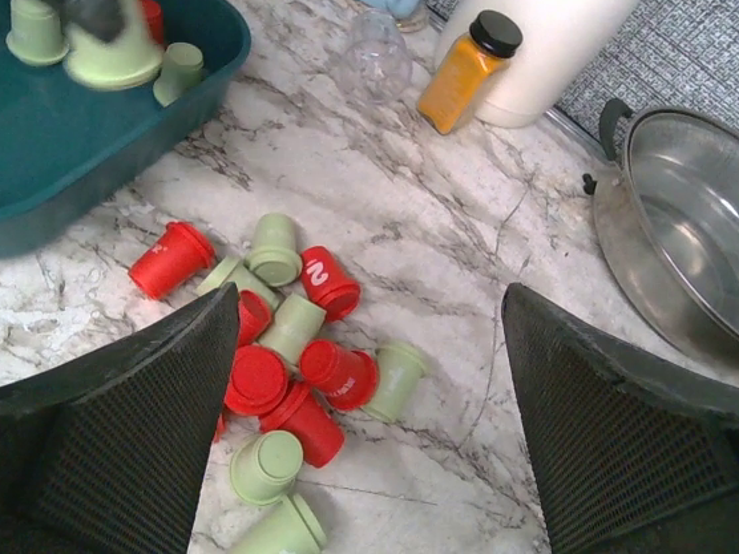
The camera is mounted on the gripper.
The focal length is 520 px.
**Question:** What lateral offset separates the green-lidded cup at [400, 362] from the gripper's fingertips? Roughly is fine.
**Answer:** 2 cm to the right

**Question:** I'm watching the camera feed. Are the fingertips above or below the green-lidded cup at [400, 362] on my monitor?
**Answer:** above

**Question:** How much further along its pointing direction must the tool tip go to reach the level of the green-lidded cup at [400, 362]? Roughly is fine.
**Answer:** ~6 cm

